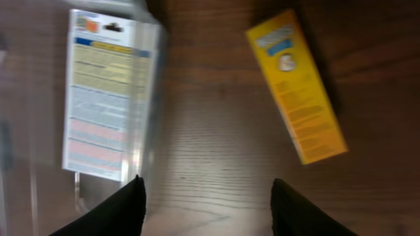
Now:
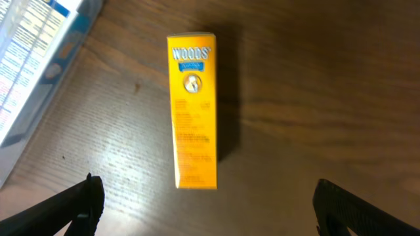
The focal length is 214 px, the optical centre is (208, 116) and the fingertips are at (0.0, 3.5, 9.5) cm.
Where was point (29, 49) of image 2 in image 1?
[132, 97]
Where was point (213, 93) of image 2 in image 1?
[310, 62]
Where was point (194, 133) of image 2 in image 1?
[305, 107]
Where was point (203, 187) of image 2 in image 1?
[334, 153]
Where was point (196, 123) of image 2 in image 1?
[303, 97]
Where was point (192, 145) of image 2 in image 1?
[307, 119]
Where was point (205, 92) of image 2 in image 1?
[302, 65]
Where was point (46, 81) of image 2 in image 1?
[152, 118]
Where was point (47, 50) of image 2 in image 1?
[145, 92]
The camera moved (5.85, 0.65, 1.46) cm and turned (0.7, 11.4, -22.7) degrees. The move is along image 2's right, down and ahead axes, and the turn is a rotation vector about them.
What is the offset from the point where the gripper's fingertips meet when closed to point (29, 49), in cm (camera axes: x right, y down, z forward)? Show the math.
In image 1: (132, 97)
Lens distortion: small
Corrected for the turn = (132, 97) rotated by (-0.7, -11.4, 22.7) degrees = (96, 59)
Shift in x = 96 - 29 = 67 px
Pixels from centre = 96 - 208 = -112 px
Depth = (focal length * move right - pixels from centre * move ahead) / shift = (214 * 5.85 - (-112) * 1.46) / 67 = (1251.9 - (-163.52)) / 67 = 1415.42 / 67 = 21.1 cm
Right of the camera ≈ -17.9 cm
Down from the camera ≈ -6.7 cm
Offset = (right, down, depth) - fingertips = (-17.9, -6.7, 21.1) - (0.0, 3.5, 9.5) = (-17.9, -10.2, 11.6) cm
Between the fingers? no
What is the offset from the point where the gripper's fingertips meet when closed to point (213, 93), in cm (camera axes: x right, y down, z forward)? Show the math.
In image 1: (310, 62)
Lens distortion: small
Corrected for the turn = (310, 62) rotated by (-0.7, -11.4, 22.7) degrees = (274, 101)
Shift in x = 274 - 213 = 61 px
Pixels from centre = 274 - 208 = 66 px
Depth = (focal length * move right - pixels from centre * move ahead) / shift = (214 * 5.85 - 66 * 1.46) / 61 = (1251.9 - 96.36) / 61 = 1155.54 / 61 = 18.9 cm
Right of the camera = (x - centre x) * depth / focal length = (213 - 208) * 18.9 / 214 = 0.4 cm
Down from the camera = (y - centre y) * depth / focal length = (93 - 116) * 18.9 / 214 = -2.0 cm
Offset = (right, down, depth) - fingertips = (0.4, -2.0, 18.9) - (0.0, 3.5, 9.5) = (0.4, -5.5, 9.4) cm
Between the fingers? no
